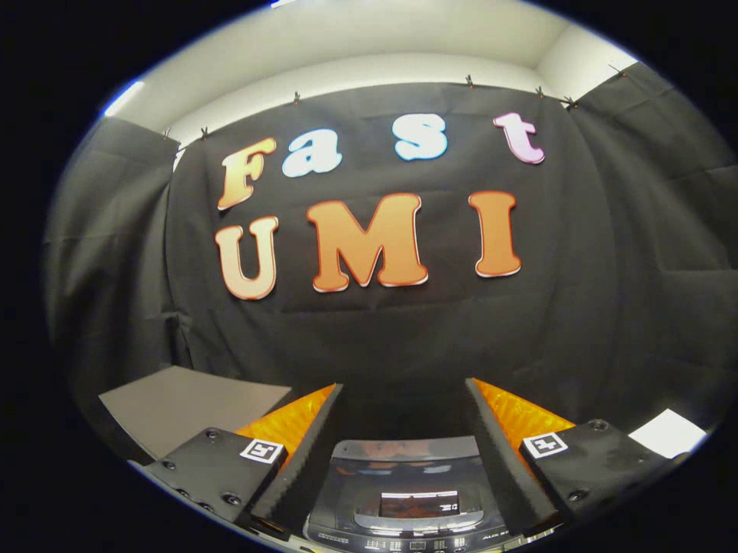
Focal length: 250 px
(1) how far apart the point at (556, 180) and the point at (299, 253)
[a] 38.6 in
[b] 20.7 in
[c] 72.0 in
[d] 11.1 in
Solution: [a]
(2) Guess how far the point at (556, 180) is from the lens.
[a] 25.5 in
[b] 55.8 in
[c] 11.7 in
Solution: [a]
(3) Distance of the point at (482, 236) from the lens?
[a] 59.8 in
[b] 27.7 in
Solution: [b]
(4) I want to know how far the point at (407, 393) is from the camera.
[a] 59.6 in
[b] 30.6 in
[c] 8.1 in
[d] 15.7 in
Solution: [b]
(5) What's the length of the vector from the point at (407, 393) to the point at (482, 236)?
[a] 41.6 in
[b] 104.5 in
[c] 26.2 in
[d] 65.9 in
Solution: [c]
(6) Where along the depth axis is the point at (446, 137), counting from the camera?
[a] 17.2 in
[b] 6.4 in
[c] 10.5 in
[d] 28.3 in
Solution: [d]
